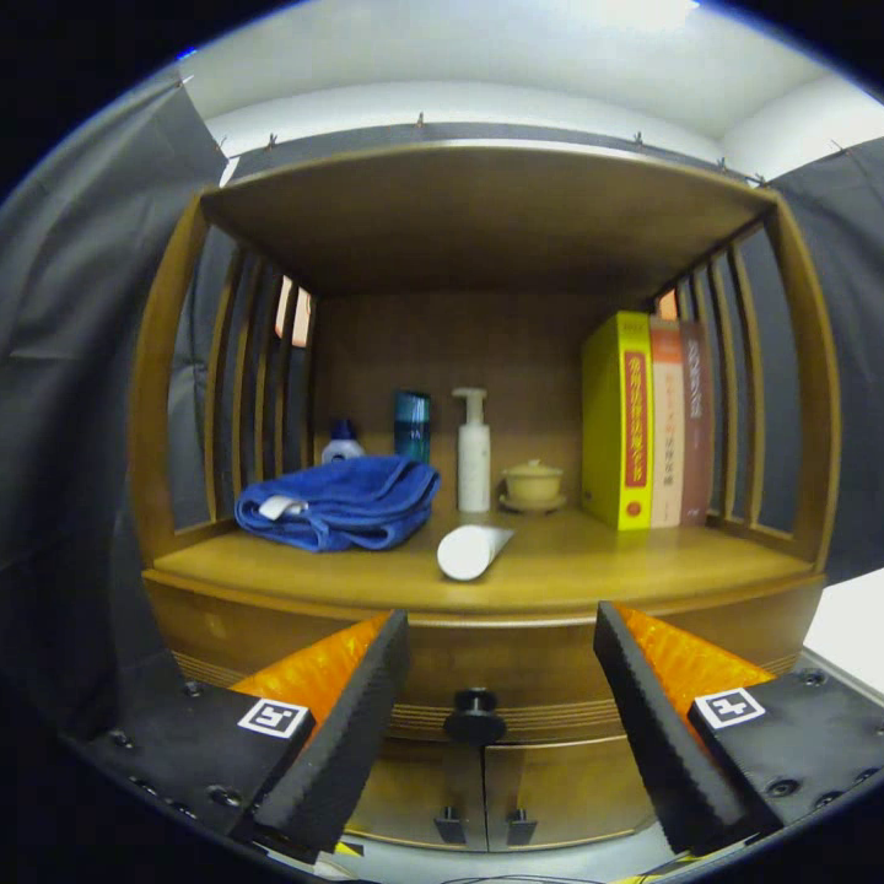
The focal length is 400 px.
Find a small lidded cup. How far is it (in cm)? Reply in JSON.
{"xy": [532, 483], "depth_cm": 56.3}
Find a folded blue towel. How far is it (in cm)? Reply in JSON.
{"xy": [341, 501], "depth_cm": 37.0}
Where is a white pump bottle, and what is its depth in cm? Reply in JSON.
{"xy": [474, 448], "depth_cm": 60.9}
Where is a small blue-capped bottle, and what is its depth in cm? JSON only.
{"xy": [341, 442], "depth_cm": 61.8}
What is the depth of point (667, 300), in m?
0.583
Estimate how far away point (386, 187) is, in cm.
30.5
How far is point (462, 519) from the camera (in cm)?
53.5
